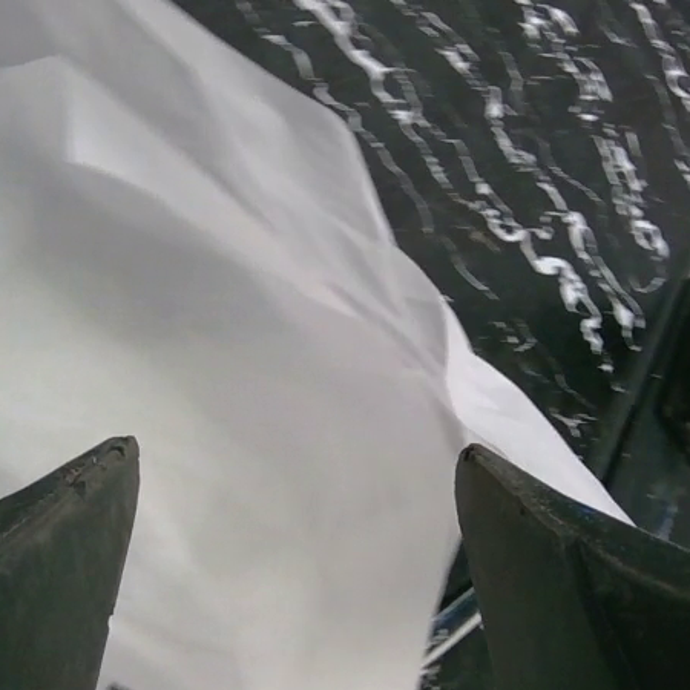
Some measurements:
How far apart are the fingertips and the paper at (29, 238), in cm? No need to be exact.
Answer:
roughly 16 centimetres
